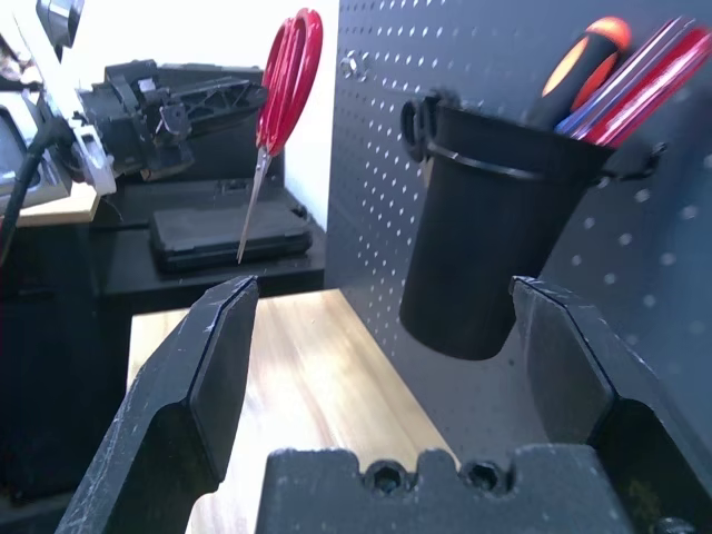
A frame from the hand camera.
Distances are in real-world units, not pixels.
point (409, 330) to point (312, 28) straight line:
18.6 centimetres.
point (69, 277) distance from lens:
65.8 centimetres.
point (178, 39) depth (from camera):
127.7 centimetres.
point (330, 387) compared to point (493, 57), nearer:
Point (493, 57).
